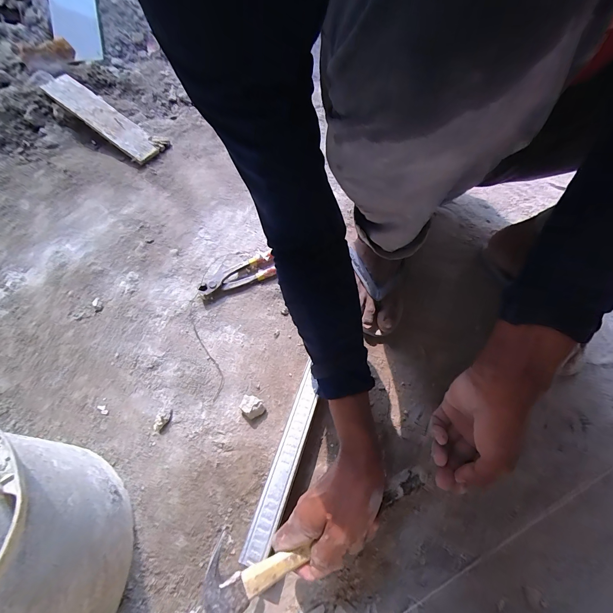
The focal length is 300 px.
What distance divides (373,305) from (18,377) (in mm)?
556

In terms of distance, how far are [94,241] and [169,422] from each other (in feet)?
1.260

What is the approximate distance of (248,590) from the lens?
28.5 cm

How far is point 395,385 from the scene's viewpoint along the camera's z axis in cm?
45.6

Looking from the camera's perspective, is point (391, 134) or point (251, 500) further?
point (251, 500)

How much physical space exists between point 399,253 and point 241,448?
0.359m

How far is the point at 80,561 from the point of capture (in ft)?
0.900

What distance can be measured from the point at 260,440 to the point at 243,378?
9.1cm

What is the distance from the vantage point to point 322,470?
0.400 meters

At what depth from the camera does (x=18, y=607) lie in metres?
0.210

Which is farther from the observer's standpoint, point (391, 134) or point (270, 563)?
point (270, 563)

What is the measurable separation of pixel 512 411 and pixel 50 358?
0.620 meters

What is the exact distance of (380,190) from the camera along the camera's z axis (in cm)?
23.8

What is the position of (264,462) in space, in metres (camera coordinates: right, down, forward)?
(-0.057, 0.210, 0.403)

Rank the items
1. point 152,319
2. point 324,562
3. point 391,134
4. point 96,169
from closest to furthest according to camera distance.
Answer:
point 391,134 < point 324,562 < point 152,319 < point 96,169

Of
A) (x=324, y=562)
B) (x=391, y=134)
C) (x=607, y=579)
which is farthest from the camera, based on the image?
(x=607, y=579)

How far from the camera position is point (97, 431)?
42.2 cm

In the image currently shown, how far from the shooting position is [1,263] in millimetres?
540

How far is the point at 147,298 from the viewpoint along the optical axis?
0.515m

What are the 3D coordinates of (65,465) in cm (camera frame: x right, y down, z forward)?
(-25.3, 16.7, 31.5)

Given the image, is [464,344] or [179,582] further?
[464,344]

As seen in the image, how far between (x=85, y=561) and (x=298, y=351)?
32.4cm

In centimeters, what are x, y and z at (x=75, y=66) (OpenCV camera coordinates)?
(-53.7, -55.9, 69.8)
